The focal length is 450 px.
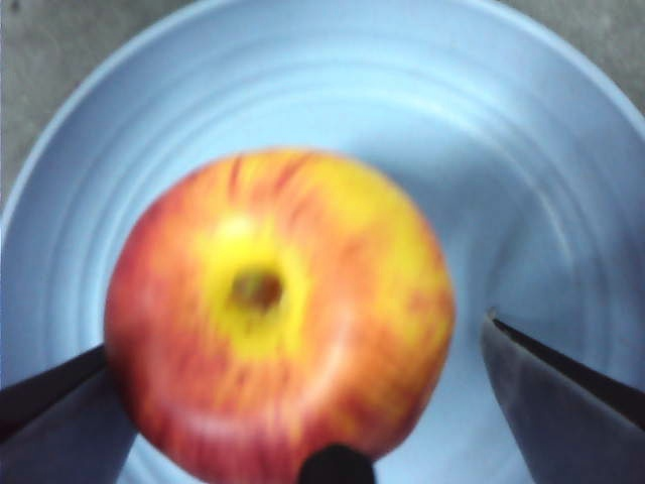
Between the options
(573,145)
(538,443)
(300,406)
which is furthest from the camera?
(573,145)

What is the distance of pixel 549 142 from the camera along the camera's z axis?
0.14m

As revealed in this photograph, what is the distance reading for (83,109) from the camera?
0.14 meters

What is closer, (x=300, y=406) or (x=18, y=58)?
(x=300, y=406)

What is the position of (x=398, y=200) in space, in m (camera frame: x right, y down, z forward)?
(0.012, -0.007, 0.080)

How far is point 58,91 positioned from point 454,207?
5.70 inches

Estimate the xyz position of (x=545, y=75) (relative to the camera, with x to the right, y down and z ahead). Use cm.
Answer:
(6.0, -4.6, 12.7)

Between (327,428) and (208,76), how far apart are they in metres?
0.12

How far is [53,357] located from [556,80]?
0.17 m

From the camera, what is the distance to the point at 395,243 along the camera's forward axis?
0.07 meters

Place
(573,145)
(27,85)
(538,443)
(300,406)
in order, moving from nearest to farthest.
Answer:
(300,406) → (538,443) → (573,145) → (27,85)

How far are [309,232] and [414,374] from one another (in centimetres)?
2.9

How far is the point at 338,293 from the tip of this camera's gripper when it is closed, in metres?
0.06

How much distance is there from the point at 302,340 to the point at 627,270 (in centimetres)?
10.4

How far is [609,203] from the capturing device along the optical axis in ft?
0.44

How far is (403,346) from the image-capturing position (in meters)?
0.07

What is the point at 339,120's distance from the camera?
0.15 m

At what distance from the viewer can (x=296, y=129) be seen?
15.1 cm

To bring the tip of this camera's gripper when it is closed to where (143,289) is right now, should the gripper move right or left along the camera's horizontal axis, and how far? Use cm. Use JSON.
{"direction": "left", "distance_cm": 3.2}

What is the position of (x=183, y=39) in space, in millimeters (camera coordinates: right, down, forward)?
(-43, -59, 134)

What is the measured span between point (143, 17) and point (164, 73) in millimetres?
40

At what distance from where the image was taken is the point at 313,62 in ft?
0.48

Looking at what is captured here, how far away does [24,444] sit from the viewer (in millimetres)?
74

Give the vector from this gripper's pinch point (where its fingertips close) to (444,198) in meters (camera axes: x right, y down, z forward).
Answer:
(0.036, -0.039, 0.010)

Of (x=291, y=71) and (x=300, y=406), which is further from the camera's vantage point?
(x=291, y=71)

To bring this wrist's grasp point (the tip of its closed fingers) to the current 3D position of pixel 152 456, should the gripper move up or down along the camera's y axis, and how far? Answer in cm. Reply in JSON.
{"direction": "down", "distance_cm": 4.2}

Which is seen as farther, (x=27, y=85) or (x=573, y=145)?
(x=27, y=85)
